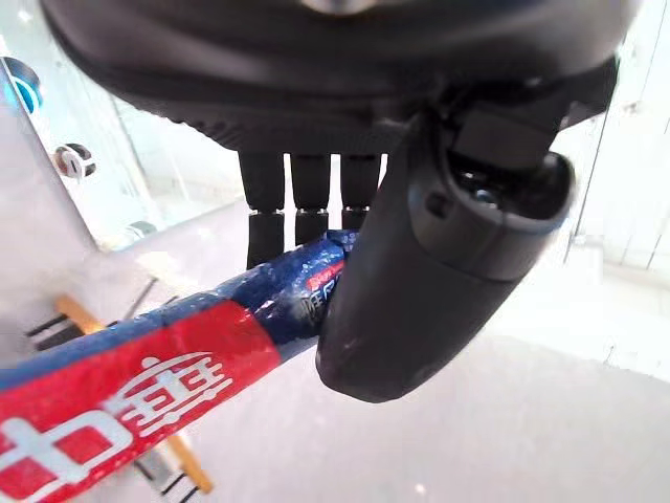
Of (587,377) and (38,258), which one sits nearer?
(38,258)

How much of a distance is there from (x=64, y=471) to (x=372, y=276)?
0.078 m

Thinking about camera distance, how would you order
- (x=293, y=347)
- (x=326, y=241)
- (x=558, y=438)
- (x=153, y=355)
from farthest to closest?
(x=558, y=438) > (x=326, y=241) > (x=293, y=347) > (x=153, y=355)

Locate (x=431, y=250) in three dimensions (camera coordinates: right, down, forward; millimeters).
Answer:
(16, -2, 54)

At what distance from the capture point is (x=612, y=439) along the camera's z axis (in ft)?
1.381

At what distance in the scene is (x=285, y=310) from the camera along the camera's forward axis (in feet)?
0.318

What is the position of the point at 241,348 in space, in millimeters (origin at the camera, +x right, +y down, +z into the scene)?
(-28, 25, 91)

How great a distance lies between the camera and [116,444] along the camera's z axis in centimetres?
7.3

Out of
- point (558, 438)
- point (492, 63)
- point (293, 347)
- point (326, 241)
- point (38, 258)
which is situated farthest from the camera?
point (558, 438)

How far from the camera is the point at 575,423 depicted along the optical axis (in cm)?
43.9

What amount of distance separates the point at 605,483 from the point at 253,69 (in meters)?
0.564

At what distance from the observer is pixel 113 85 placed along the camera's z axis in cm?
4.7

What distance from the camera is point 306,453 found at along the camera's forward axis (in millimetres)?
432

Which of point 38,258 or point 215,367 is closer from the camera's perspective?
point 215,367

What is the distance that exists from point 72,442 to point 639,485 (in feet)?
1.895

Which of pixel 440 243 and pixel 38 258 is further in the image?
pixel 38 258

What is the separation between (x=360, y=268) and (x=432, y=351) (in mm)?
23

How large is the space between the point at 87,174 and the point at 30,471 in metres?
0.364

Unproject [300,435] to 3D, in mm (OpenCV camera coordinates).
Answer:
(-51, 245, 449)

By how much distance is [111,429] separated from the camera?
0.239 feet

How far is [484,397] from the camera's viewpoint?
47.0 centimetres

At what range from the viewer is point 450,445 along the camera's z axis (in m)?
0.426

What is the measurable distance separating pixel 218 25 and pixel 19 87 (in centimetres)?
38.9
